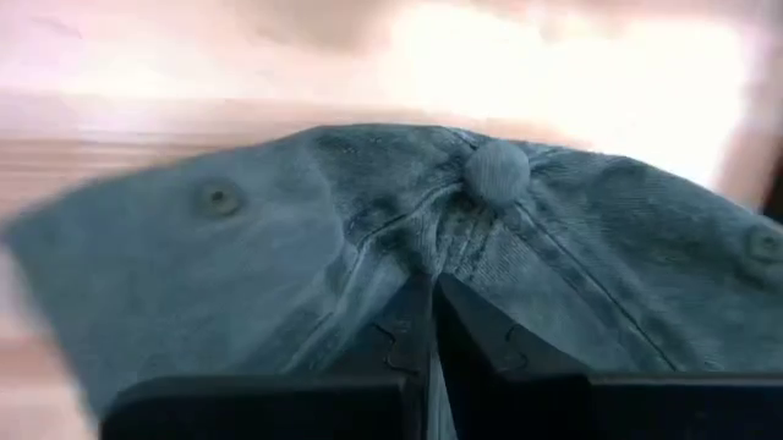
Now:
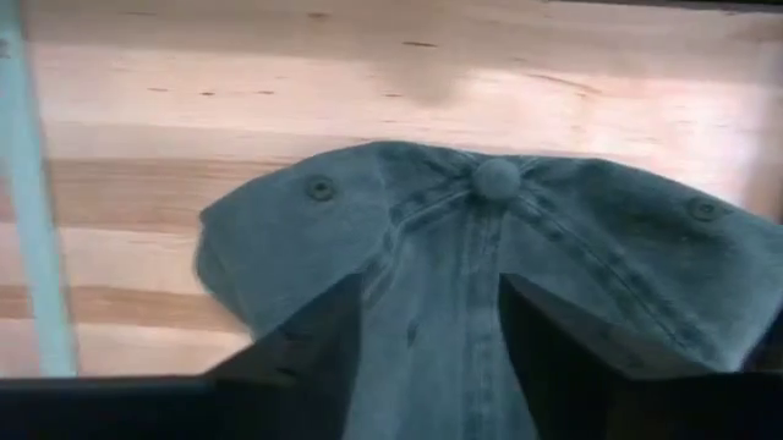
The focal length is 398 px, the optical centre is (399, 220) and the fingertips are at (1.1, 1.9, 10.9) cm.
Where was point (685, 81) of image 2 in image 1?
[672, 21]
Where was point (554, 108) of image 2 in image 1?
[504, 54]
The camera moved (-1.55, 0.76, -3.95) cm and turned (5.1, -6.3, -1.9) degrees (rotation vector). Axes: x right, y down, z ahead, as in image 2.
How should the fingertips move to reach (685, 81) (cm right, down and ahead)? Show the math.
Match in image 1: (672, 21)
Lens distortion: small
Corrected for the turn = (672, 21) rotated by (-5.1, 6.3, 1.9) degrees = (735, 59)
Disparity in x = 735 - 685 = 50 px
Pixels from centre = 735 - 399 = 336 px
Depth = (focal length × move right - pixels from centre × move ahead) / disparity = (398 × (-1.55) - 336 × (-3.95)) / 50 = (-616.9 - (-1327.2)) / 50 = 710.3 / 50 = 14.2 cm
Right of the camera ≈ 10.3 cm
Down from the camera ≈ -5.1 cm
Offset = (right, down, depth) - fingertips = (10.3, -5.1, 14.2) - (1.1, 1.9, 10.9) = (9.2, -7.0, 3.3) cm
Between the fingers? no
